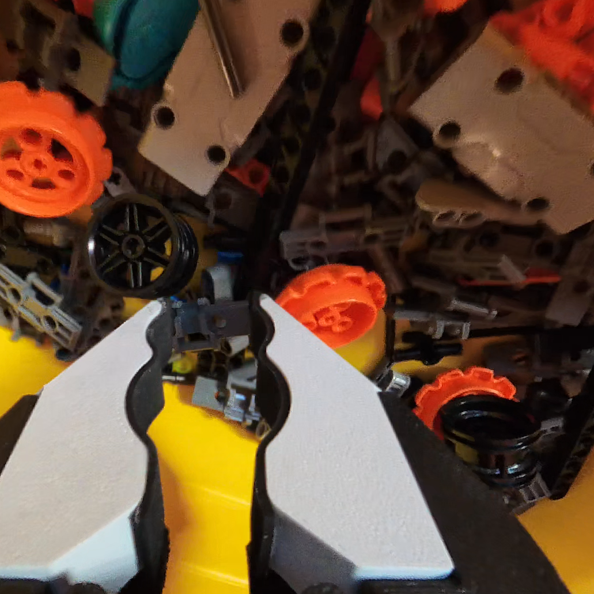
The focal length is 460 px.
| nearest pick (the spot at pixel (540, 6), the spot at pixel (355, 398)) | spot at pixel (355, 398) |
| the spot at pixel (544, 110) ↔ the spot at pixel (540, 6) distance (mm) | 24 |
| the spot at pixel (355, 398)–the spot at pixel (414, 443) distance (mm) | 14 |
